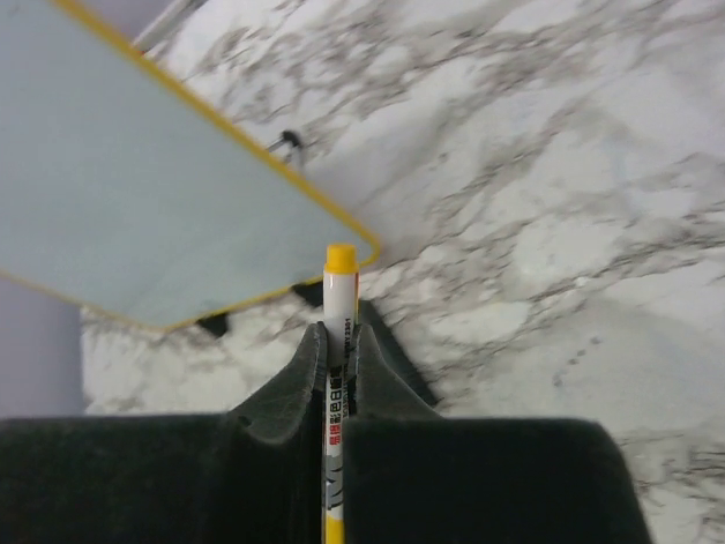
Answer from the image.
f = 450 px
| the white marker seen at (338, 298) observed depth | 142mm |
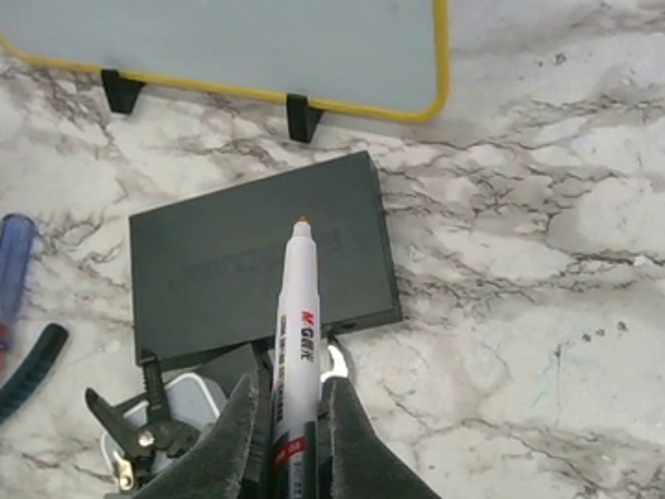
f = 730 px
| the marker seen at (292, 333) observed depth | 158mm |
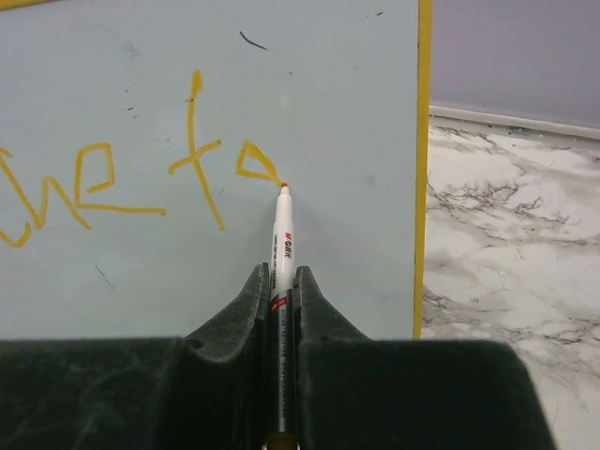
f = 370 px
| the marker seen at (280, 239) observed depth | 155mm |
